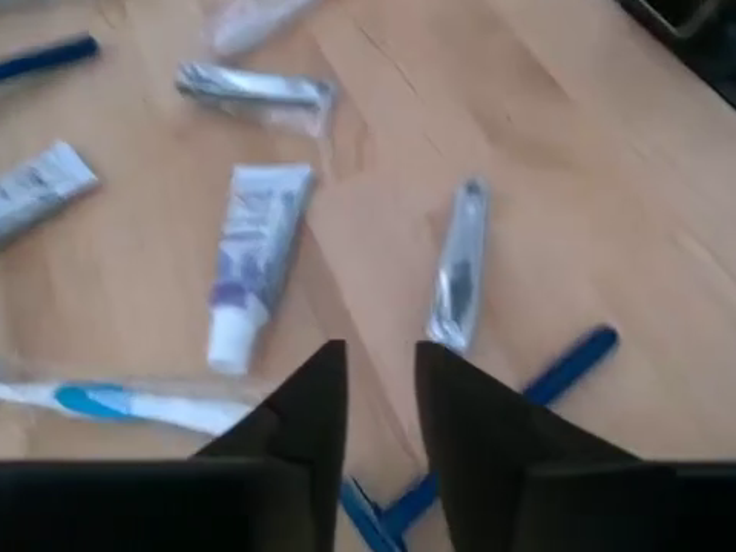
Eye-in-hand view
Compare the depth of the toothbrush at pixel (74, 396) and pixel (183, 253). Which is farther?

Pixel (183, 253)

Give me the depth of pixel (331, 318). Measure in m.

0.201 m

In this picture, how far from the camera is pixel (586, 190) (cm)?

21.9 cm

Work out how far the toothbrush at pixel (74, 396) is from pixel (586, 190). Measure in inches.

8.9 in

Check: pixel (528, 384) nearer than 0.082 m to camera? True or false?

False

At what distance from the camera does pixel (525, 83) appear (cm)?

24.7 cm

